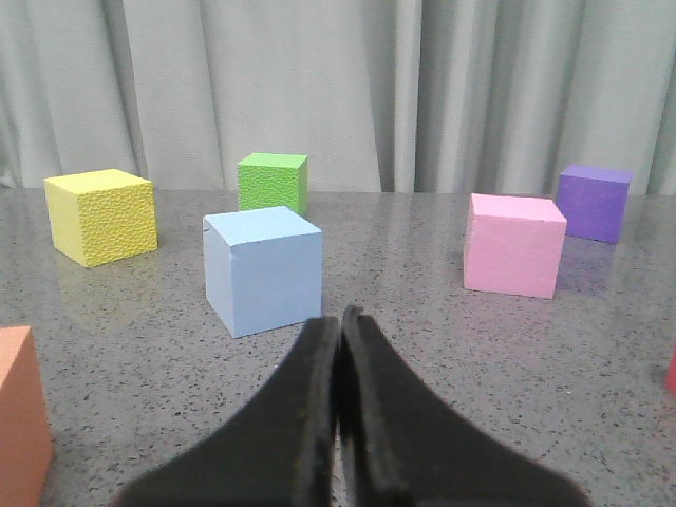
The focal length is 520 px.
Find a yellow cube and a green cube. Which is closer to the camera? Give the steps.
Yellow cube: pixel (102, 216), depth ≈ 40.1 cm
Green cube: pixel (271, 182), depth ≈ 50.0 cm
Depths: 40.1 < 50.0
Answer: yellow cube
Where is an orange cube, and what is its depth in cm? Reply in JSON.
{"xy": [21, 417], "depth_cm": 18.4}
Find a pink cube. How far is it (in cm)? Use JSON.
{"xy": [513, 245], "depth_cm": 36.9}
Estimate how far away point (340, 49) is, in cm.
59.8
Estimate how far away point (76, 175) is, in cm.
43.0
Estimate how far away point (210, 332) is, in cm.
31.7
